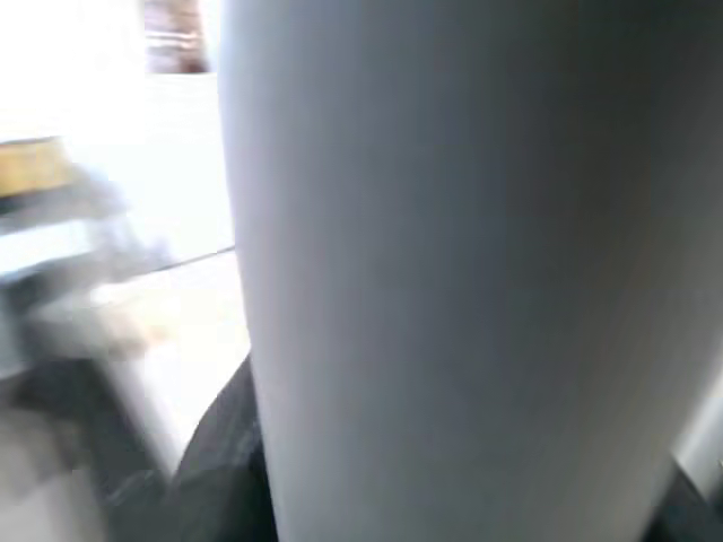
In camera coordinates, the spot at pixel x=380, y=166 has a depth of 5 cm.
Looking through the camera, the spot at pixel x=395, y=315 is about 5 cm away.
